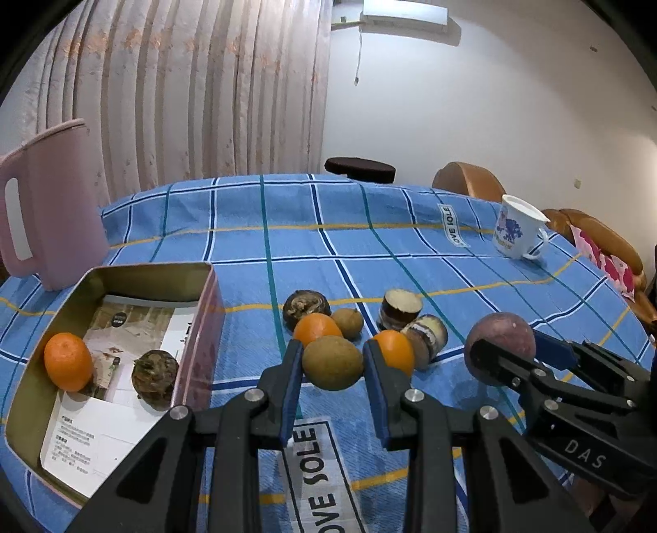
Checking: how far is the small brown-green oval fruit seen at column 332, row 362 from my camera right now? Give it in cm. No need to be exact. The distance between the lens and the small brown-green oval fruit seen at column 332, row 362 is 10 cm.
depth from camera for the table seen at column 410, row 262
Give it in cm. No need to be exact. From the viewpoint of this photo, the table seen at column 410, row 262 is 31 cm away.
Straight-line distance, the small brown-green oval fruit seen at column 332, row 362 to the table seen at column 410, row 262? Give it in cm. No need to be exact. A straight line from the small brown-green oval fruit seen at column 332, row 362 to the table seen at column 410, row 262 would be 24 cm long.
Which lies at the greater depth: the point at column 247, row 234 or the open pink metal tin seen at column 201, row 328? Comparing the point at column 247, row 234 with the open pink metal tin seen at column 201, row 328, the object at greater depth is the point at column 247, row 234.
Judging from the image, how far is the point at column 484, row 429 from the open pink metal tin seen at column 201, row 328? Give it in cm. No need to be exact. A string stretched from the point at column 484, row 429 to the open pink metal tin seen at column 201, row 328 would measure 15 cm.
What is the distance between the camera and the point at column 336, row 213? Give it in cm. No need to be exact. The camera is separated from the point at column 336, row 213 by 36 cm.
what depth is the point at column 400, row 231 at
Give it in cm. No need to be exact. In this image, the depth of the point at column 400, row 231 is roughly 37 cm.
